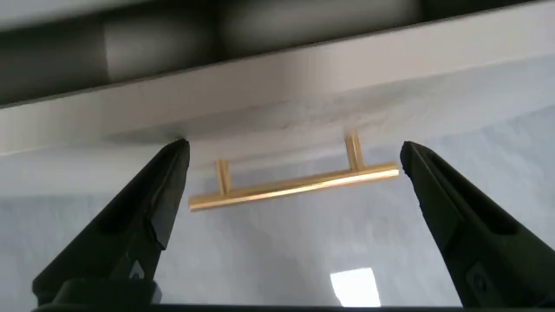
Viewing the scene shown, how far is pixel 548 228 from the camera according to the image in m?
0.596
